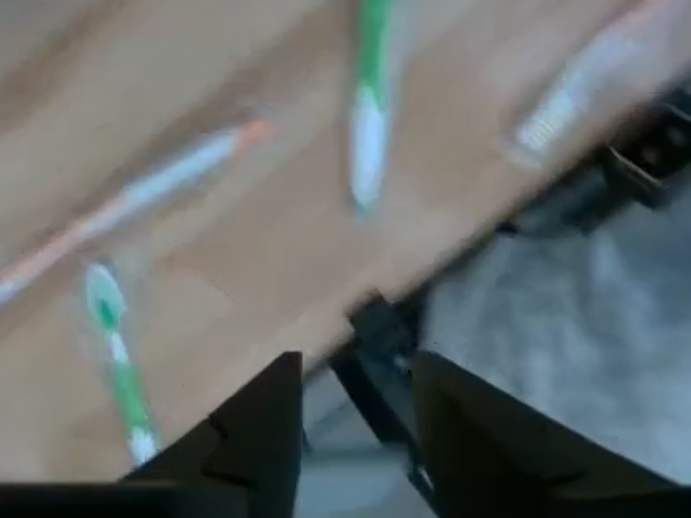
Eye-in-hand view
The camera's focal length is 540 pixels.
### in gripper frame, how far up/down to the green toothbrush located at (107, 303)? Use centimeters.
down by 3.6 centimeters

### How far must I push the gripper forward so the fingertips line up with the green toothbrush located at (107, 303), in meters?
~0.119 meters

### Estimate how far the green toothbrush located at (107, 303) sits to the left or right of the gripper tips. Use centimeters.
left by 9.8 centimeters

